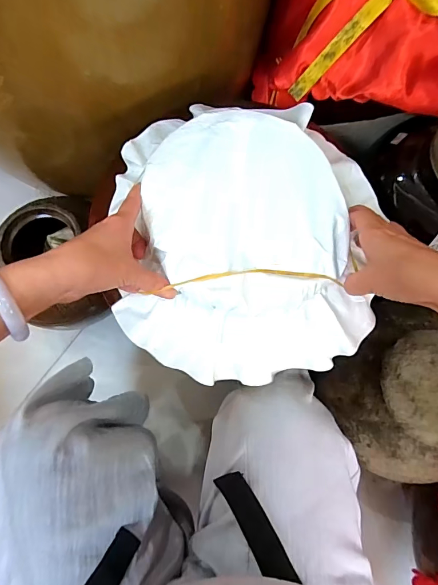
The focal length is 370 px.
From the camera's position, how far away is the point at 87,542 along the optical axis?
0.371 meters

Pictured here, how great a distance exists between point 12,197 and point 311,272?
803 mm

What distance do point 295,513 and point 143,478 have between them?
16.9cm

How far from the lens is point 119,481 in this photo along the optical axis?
40.4 cm

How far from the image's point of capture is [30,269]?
26.4 cm

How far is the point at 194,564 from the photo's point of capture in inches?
16.92

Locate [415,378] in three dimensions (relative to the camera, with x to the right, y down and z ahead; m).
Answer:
(0.236, 0.104, 0.443)

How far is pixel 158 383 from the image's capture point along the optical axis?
71.6cm

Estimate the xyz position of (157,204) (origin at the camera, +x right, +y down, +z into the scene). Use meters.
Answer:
(-0.059, -0.085, 0.353)

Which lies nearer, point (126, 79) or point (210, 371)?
point (210, 371)

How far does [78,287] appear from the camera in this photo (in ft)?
0.935

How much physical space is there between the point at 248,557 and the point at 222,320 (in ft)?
0.842

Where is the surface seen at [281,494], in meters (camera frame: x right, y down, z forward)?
(0.063, 0.204, 0.372)

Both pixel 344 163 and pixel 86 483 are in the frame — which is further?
pixel 344 163

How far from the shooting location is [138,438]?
45.3cm

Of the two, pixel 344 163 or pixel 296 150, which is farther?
pixel 344 163

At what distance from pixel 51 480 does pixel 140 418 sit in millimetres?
168

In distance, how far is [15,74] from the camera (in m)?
0.352

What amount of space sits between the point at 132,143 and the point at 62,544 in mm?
418

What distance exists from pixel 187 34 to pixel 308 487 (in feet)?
1.615

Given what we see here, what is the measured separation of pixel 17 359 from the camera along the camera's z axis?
731mm
